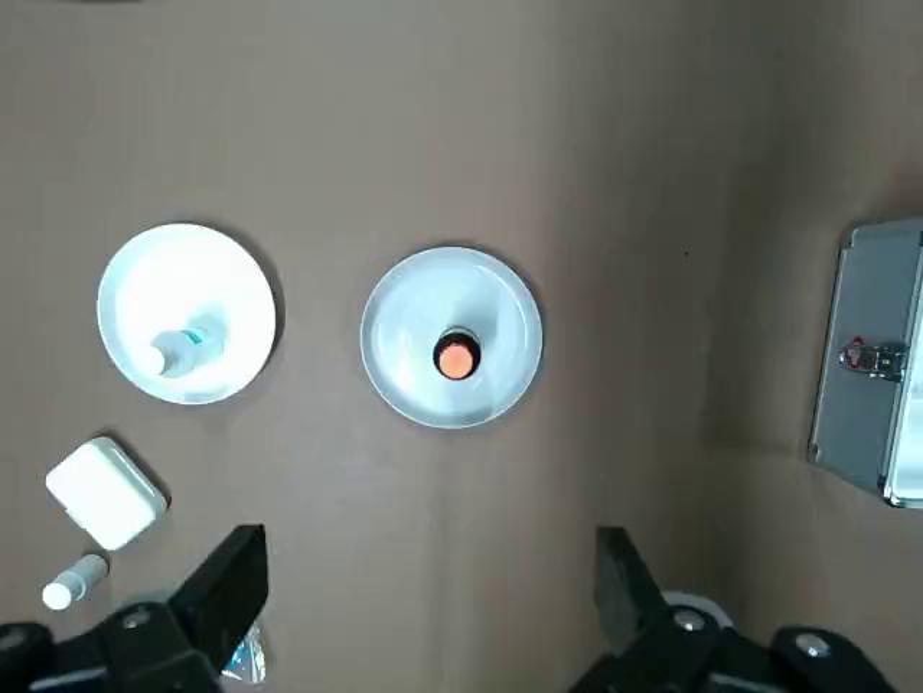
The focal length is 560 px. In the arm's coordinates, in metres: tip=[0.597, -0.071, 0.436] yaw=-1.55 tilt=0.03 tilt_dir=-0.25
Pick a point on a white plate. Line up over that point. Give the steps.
White plate: pixel (440, 289)
Spot straight below the gripper: (458, 374)
Error right in the image ≈ -0.019 m
Error up in the image ≈ 0.074 m
Image right, in the arm's axes = (cos(yaw), sin(yaw)) = (cos(-1.55), sin(-1.55)) = (0.021, -1.000)
Image up, in the arm's axes = (-sin(yaw), cos(yaw)) = (1.000, 0.021)
Move = error right · image right + error up · image up = -0.019 · (0.021, -1.000) + 0.074 · (1.000, 0.021) = (0.074, 0.021) m
New position = tip + move = (0.597, -0.071) + (0.074, 0.021) = (0.671, -0.050) m
Distance to move = √(0.074² + 0.021²) = 0.077 m
Lined up to begin with (within 0.02 m)? 0.077 ≥ 0.02, so no
